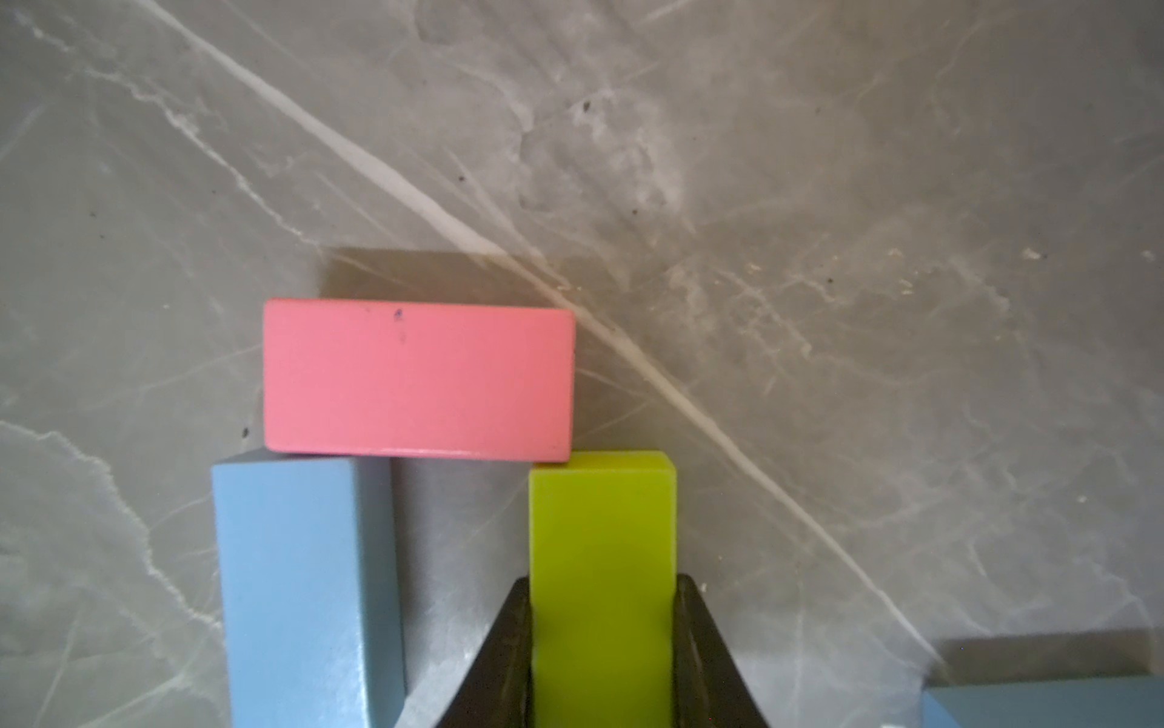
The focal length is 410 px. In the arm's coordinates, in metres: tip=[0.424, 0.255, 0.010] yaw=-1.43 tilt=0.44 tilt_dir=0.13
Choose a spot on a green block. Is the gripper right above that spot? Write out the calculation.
Green block: at (601, 522)
Going straight down, the gripper lands at: (596, 600)
Offset right in the image: about 0.000 m
Offset up in the image: about 0.023 m
Image right, in the arm's axes = (cos(yaw), sin(yaw)) = (cos(-1.43), sin(-1.43)) = (0.140, -0.990)
Image up, in the arm's axes = (-sin(yaw), cos(yaw)) = (0.990, 0.140)
Move = offset right * image right + offset up * image up = 0.000 * (0.140, -0.990) + 0.023 * (0.990, 0.140) = (0.023, 0.003) m
Goal = tip + move = (0.424, 0.255) + (0.023, 0.003) = (0.447, 0.258) m
Length of the move = sqrt(0.023^2 + 0.003^2) = 0.023 m
Lined up (within 0.02 m)? 0.023 >= 0.02, so no
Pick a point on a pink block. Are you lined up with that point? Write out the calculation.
Pink block: at (418, 378)
Going straight down, the gripper lands at: (596, 600)
Offset right in the image: about -0.035 m
Offset up in the image: about 0.049 m
Image right, in the arm's axes = (cos(yaw), sin(yaw)) = (cos(-1.43), sin(-1.43)) = (0.140, -0.990)
Image up, in the arm's axes = (-sin(yaw), cos(yaw)) = (0.990, 0.140)
Move = offset right * image right + offset up * image up = -0.035 * (0.140, -0.990) + 0.049 * (0.990, 0.140) = (0.044, 0.042) m
Goal = tip + move = (0.424, 0.255) + (0.044, 0.042) = (0.468, 0.297) m
Length of the move = sqrt(0.044^2 + 0.042^2) = 0.061 m
Lined up (within 0.02 m)? 0.061 >= 0.02, so no
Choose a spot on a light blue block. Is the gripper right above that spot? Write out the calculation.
Light blue block: at (302, 586)
Going straight down, the gripper lands at: (596, 600)
Offset right in the image: about -0.060 m
Offset up in the image: about 0.010 m
Image right, in the arm's axes = (cos(yaw), sin(yaw)) = (cos(-1.43), sin(-1.43)) = (0.140, -0.990)
Image up, in the arm's axes = (-sin(yaw), cos(yaw)) = (0.990, 0.140)
Move = offset right * image right + offset up * image up = -0.060 * (0.140, -0.990) + 0.010 * (0.990, 0.140) = (0.001, 0.061) m
Goal = tip + move = (0.424, 0.255) + (0.001, 0.061) = (0.425, 0.316) m
Length of the move = sqrt(0.001^2 + 0.061^2) = 0.061 m
Lined up (within 0.02 m)? 0.061 >= 0.02, so no
